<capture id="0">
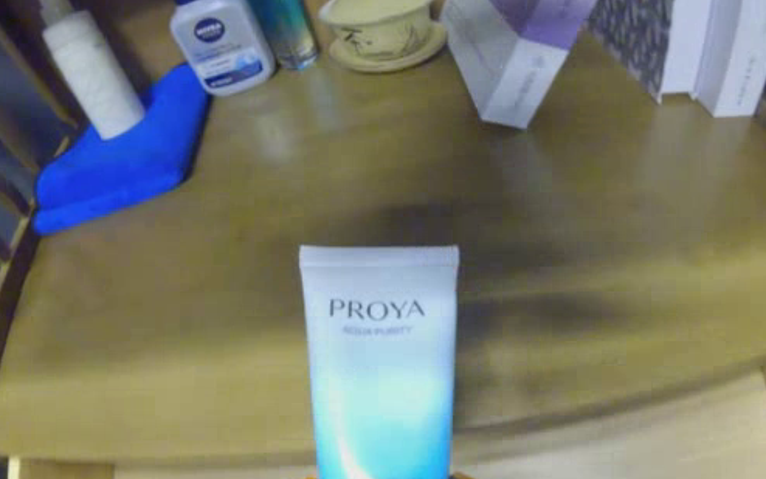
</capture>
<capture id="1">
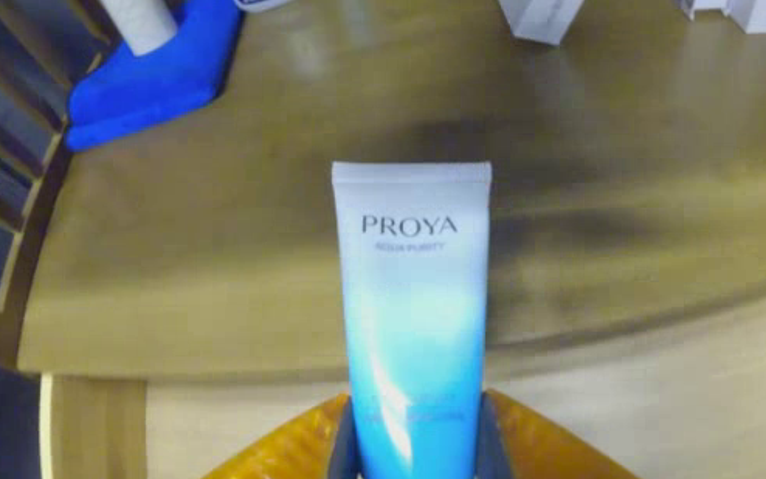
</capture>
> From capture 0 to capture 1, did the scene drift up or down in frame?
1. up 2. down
1. up
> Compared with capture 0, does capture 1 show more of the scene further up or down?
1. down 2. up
1. down
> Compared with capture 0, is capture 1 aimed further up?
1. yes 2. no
2. no
